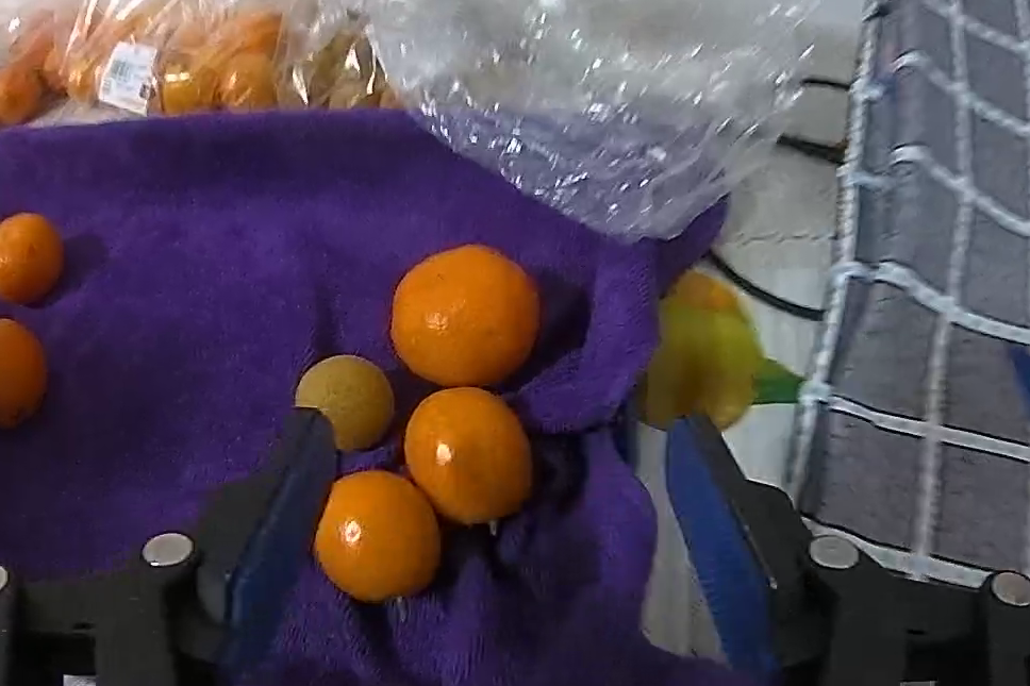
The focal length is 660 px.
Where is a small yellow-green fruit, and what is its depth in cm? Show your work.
Pixel: (347, 403)
Edges: (316, 363), (384, 435)
Apparent size = √((384 - 316)² + (435 - 363)²) = 99 px
True size ≈ 2.7 cm
Distance from the camera = focal length × true size / apparent size = 660 × 2.7 / 99 = 18.0 cm
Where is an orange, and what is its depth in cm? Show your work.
Pixel: (467, 453)
Edges: (456, 388), (479, 525)
Apparent size = √((479 - 456)² + (525 - 388)²) = 139 px
True size ≈ 3.5 cm
Distance from the camera = focal length × true size / apparent size = 660 × 3.5 / 139 = 16.6 cm
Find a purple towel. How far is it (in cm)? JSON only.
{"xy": [190, 222], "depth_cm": 25.9}
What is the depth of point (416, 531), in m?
0.144
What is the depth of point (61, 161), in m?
0.268
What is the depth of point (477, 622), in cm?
13.9
